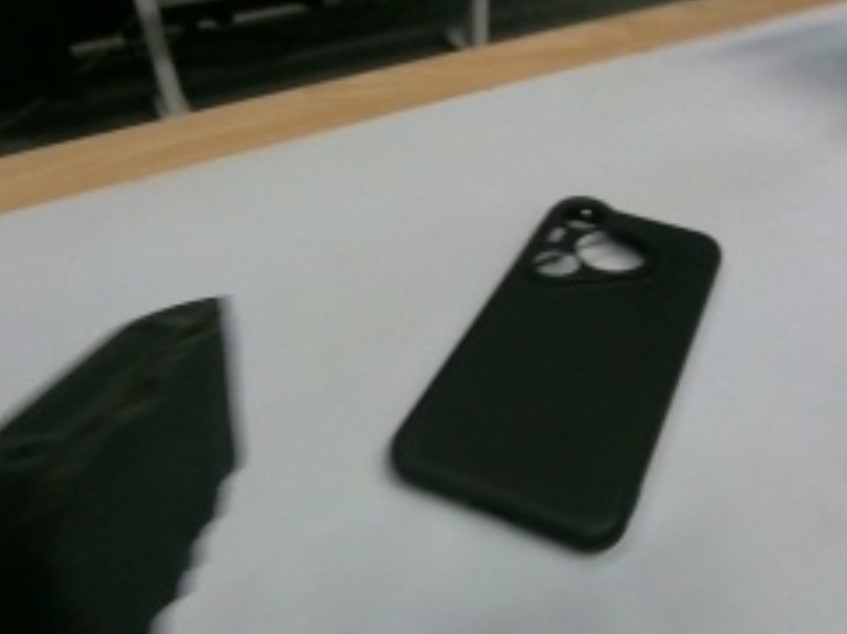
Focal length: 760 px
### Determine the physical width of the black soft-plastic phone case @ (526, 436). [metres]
0.074

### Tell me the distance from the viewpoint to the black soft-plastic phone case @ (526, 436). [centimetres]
24.5

